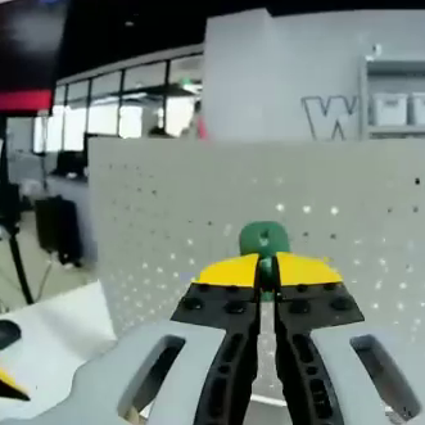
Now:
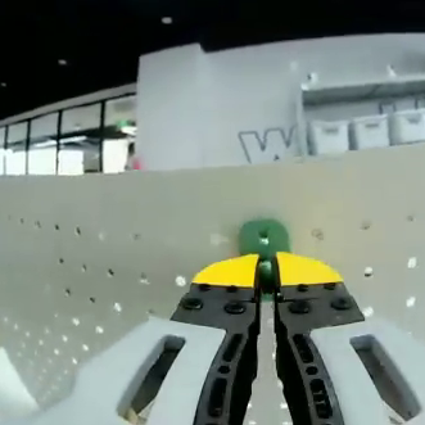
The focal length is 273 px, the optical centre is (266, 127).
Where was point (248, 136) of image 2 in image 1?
[312, 102]
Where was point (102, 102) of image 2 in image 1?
[167, 61]
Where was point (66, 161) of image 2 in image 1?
[127, 116]
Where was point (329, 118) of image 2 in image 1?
[391, 90]
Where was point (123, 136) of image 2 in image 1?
[188, 94]
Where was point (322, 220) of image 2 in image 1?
[393, 172]
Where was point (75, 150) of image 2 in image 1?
[135, 107]
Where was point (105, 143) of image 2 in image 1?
[169, 100]
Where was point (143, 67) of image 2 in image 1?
[210, 29]
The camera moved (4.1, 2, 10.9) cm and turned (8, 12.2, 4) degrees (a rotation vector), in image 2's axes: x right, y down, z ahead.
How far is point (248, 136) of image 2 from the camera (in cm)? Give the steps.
Same point in image 1: (312, 102)
Lens distortion: small
Corrected for the turn = (312, 102) rotated by (-8, -12.2, -4) degrees = (253, 139)
Shift in x = 253 - 248 = 5 px, too small to triangulate
Depth ≈ 268.6 cm
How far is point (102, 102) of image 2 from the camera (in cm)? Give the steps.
Same point in image 1: (167, 61)
Lens distortion: too large to triangulate
Depth ≈ 348.5 cm
